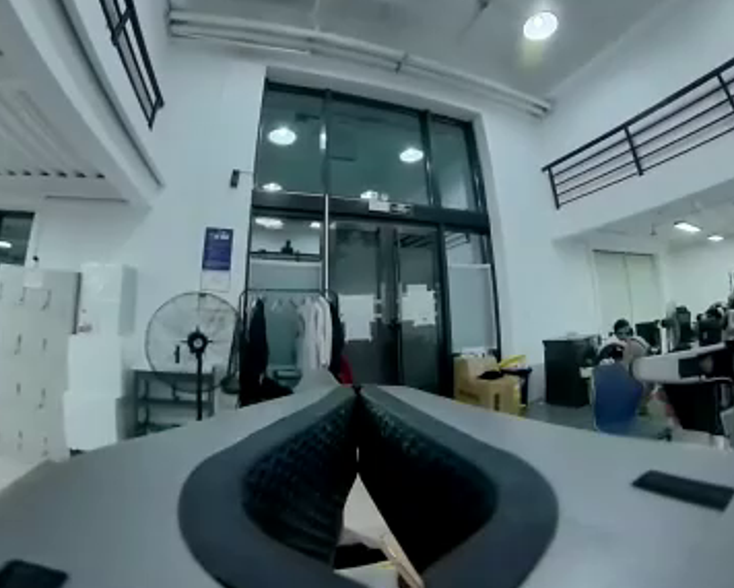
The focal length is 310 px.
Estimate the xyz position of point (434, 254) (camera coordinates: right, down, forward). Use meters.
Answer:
(1.027, -0.585, 4.704)

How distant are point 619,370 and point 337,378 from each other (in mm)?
2600

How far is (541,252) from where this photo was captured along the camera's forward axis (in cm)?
522.4

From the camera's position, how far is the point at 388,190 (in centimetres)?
459.7

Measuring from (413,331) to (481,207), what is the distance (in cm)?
256.4

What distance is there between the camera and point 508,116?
207.71 inches

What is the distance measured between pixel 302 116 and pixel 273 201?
153.7 centimetres

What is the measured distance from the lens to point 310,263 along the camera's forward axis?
3.96m

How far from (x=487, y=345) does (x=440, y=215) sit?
2.25 meters

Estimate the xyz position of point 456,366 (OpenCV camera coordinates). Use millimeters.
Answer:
(1266, 1042, 4418)

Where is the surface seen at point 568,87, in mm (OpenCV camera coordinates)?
(4132, -3963, 4823)

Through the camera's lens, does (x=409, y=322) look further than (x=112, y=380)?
Yes

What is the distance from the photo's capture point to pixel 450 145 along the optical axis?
17.027 ft

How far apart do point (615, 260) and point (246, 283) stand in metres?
7.80

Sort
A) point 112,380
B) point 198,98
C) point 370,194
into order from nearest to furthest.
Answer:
point 112,380 → point 198,98 → point 370,194

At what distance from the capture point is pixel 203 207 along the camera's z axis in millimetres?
3201

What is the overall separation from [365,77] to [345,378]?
171.02 inches

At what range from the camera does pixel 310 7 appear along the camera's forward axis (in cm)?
364.8

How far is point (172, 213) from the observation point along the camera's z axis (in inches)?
120.38

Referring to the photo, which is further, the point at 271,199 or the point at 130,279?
the point at 271,199

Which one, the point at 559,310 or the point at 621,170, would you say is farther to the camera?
the point at 559,310

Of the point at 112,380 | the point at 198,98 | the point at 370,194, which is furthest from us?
the point at 370,194

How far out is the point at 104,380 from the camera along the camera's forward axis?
7.629 ft
